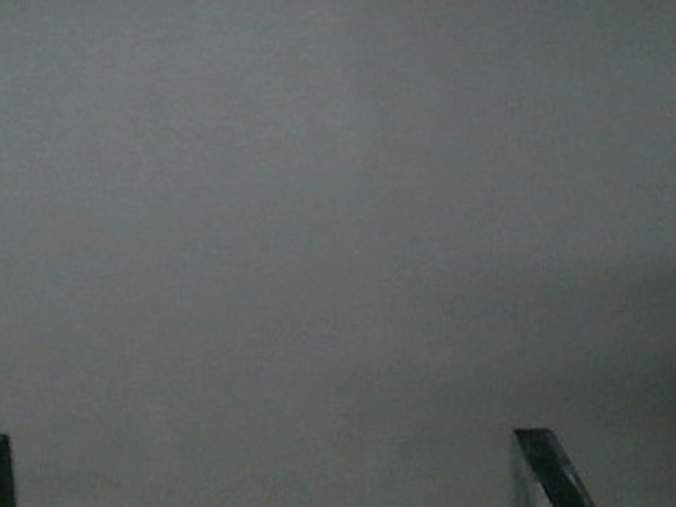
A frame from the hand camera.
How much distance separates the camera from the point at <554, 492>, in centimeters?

12.7

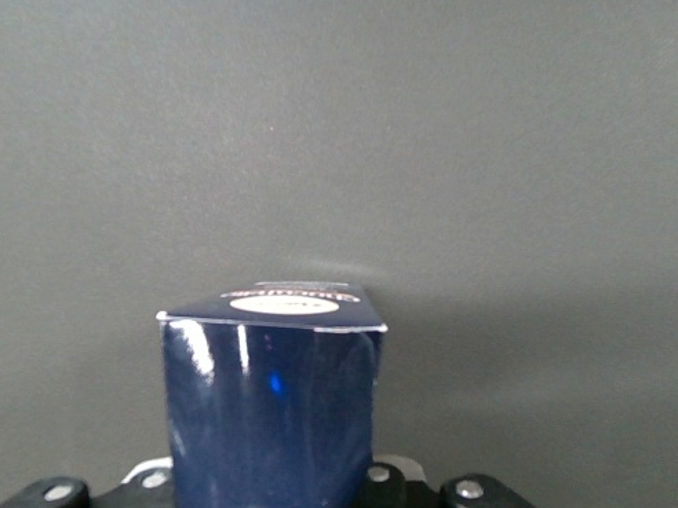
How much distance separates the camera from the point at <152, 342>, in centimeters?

20.9

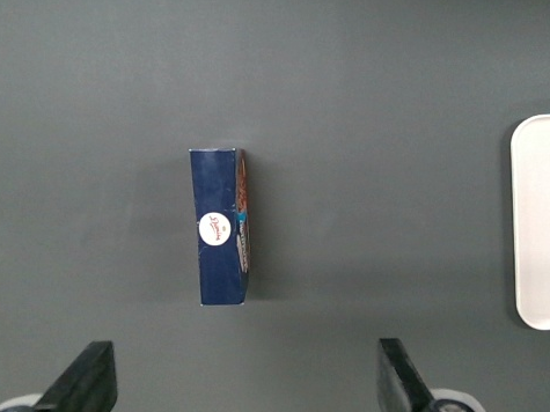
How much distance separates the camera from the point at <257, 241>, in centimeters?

55.8

